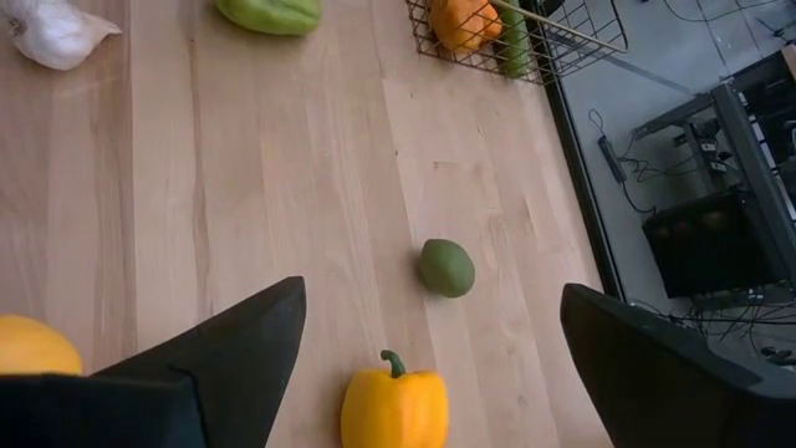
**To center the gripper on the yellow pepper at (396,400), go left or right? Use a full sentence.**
Measured against the claw, the yellow pepper at (396,400) lies left.

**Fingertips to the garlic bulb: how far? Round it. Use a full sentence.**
The gap from the gripper tips to the garlic bulb is around 31 centimetres.

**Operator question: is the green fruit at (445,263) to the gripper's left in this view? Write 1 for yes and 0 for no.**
0

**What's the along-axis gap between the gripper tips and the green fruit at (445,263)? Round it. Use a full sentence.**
Measured along the approach axis, the fingertips are short of the green fruit at (445,263) by 24 centimetres.

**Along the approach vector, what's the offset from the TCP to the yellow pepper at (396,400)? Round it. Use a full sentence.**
Along the gripper's pointing direction, the yellow pepper at (396,400) lies ahead of the fingertips by 12 centimetres.

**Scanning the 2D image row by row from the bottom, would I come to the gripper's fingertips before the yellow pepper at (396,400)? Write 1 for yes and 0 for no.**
0.

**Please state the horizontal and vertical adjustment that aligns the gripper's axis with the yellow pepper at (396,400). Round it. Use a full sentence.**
Aligning the claw with the yellow pepper at (396,400) in the tool frame takes 1 centimetre to the left and 15 centimetres down.

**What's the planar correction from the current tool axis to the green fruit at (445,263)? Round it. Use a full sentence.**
The alignment correction needed for the green fruit at (445,263) in the gripper's own frame is 3 centimetres right and 11 centimetres down.

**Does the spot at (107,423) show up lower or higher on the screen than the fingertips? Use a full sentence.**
In the camera image, the spot at (107,423) appears lower than the fingertips.

